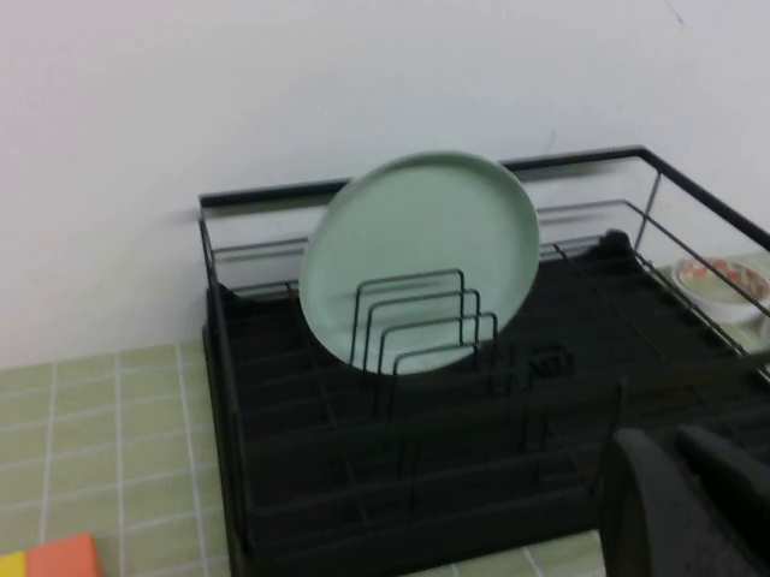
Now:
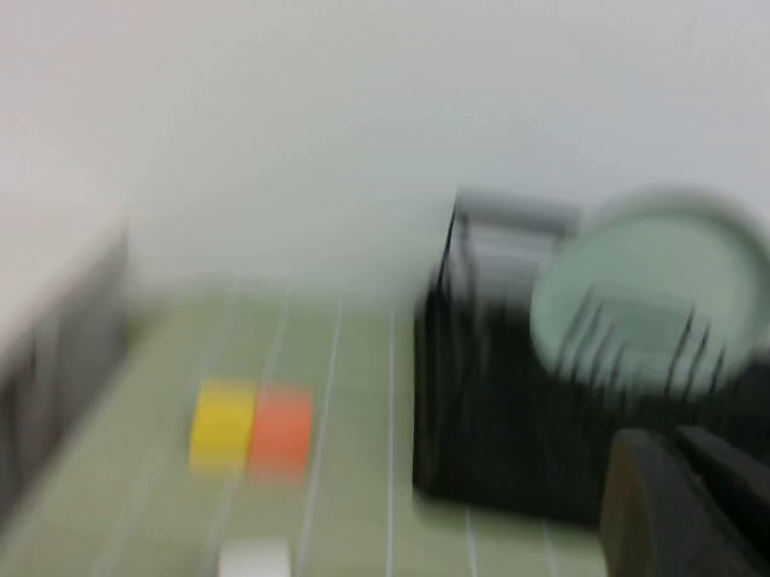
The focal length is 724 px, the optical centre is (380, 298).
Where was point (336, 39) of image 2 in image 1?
out of view
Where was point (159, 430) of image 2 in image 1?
out of view
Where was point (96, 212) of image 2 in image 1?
out of view
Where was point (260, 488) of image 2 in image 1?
out of view
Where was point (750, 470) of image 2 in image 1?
on the gripper
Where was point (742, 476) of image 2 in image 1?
on the gripper
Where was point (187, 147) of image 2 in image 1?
out of view
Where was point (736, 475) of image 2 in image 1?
on the gripper
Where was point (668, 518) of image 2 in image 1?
on the gripper
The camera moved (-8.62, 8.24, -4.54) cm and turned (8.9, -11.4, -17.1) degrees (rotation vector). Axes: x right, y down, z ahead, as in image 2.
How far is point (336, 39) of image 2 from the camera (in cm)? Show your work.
In image 1: out of view, so can't triangulate
Estimated depth ≈ 61.2 cm
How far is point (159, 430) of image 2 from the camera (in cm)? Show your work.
In image 1: out of view, so can't triangulate
Estimated depth ≈ 51.9 cm
